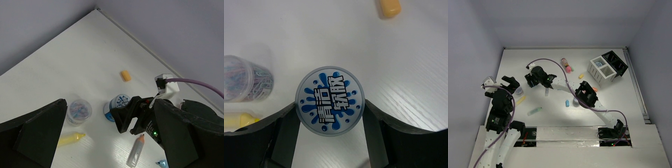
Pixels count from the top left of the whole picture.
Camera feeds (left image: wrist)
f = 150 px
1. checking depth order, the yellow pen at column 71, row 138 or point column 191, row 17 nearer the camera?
the yellow pen at column 71, row 138
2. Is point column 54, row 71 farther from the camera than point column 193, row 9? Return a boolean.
False
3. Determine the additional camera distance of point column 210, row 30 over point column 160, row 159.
Point column 210, row 30 is farther by 9.2 centimeters.
